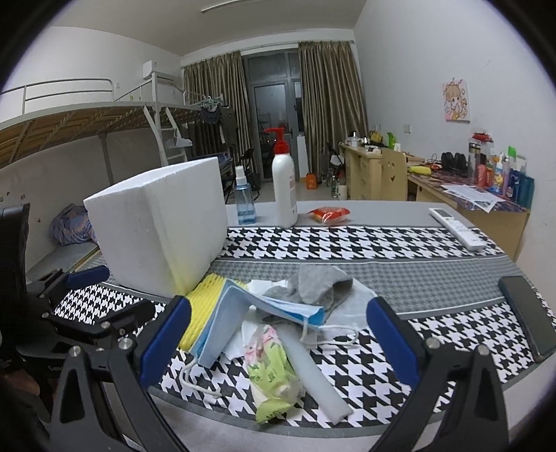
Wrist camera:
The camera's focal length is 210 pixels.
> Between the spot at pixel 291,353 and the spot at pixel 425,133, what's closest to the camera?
spot at pixel 291,353
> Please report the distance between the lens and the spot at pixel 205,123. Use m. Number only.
3.52
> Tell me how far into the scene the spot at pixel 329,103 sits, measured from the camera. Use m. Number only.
3.12
